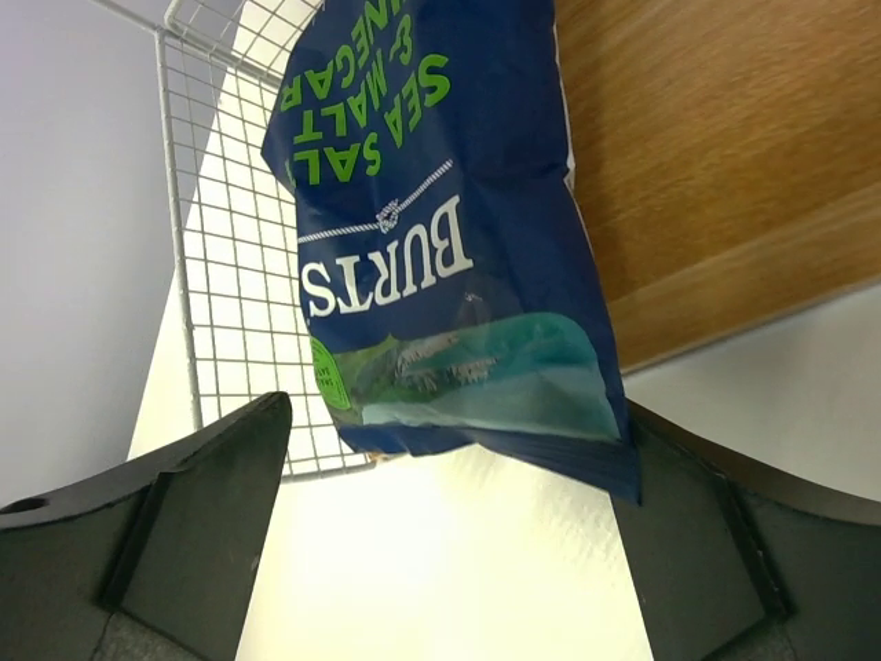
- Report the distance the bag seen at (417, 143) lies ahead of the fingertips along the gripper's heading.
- Close to 0.051 metres.
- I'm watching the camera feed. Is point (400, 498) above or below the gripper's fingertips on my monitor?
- Point (400, 498) appears below the gripper's fingertips in the camera image.
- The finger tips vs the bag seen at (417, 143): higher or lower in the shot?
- The finger tips are lower in the shot.
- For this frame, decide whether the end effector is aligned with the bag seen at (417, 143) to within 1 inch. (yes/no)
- no
